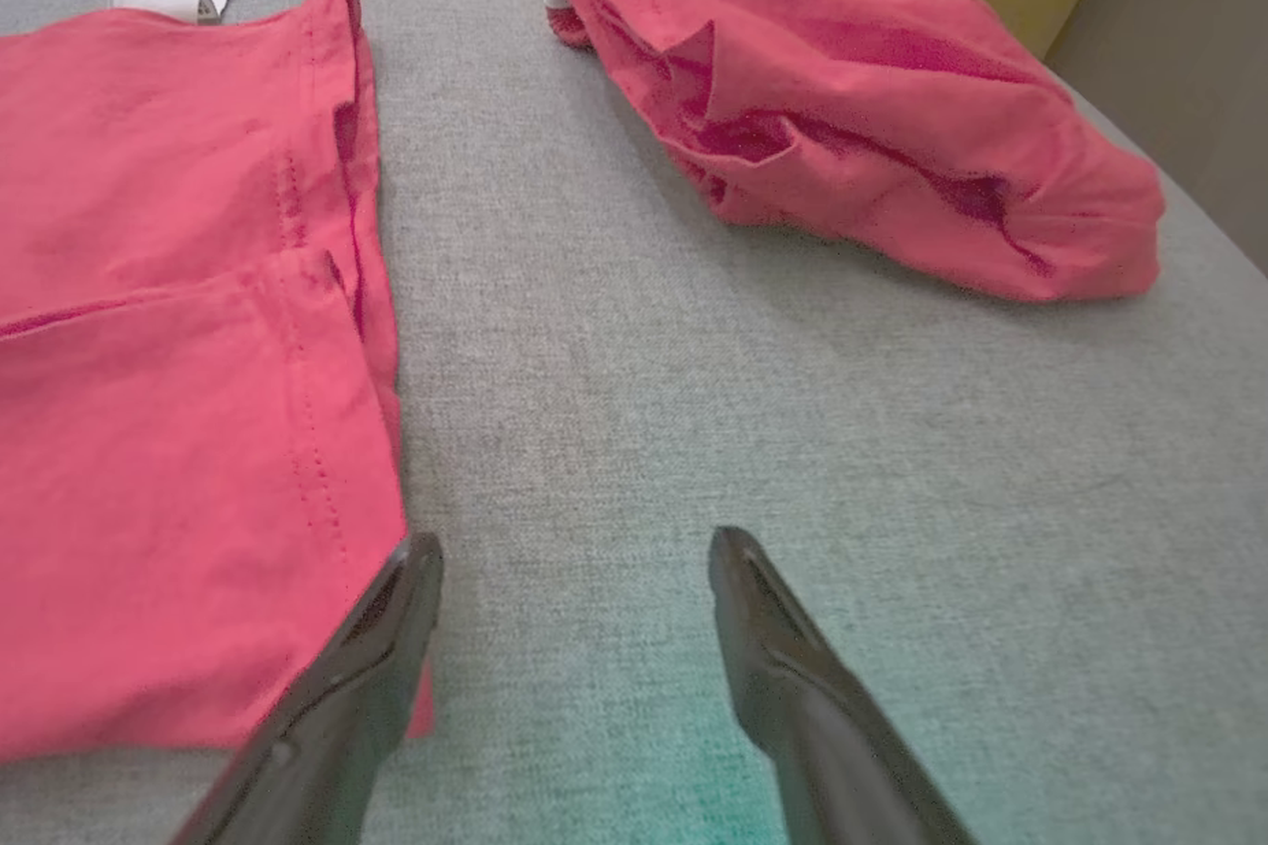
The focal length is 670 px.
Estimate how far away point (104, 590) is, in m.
0.111
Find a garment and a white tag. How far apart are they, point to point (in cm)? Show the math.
Garment: pixel (841, 95), depth: about 14.3 cm
White tag: pixel (189, 6), depth: about 22.0 cm
Difference in the image plane: about 20.1 cm
Depth difference = 22.0 - 14.3 = 7.7 cm
Straight-line distance = sqrt(difference in the image plane^2 + depth difference^2) = sqrt(20.1^2 + 7.7^2) = 21.5 cm
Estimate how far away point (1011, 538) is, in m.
0.142
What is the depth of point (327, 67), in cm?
19.8
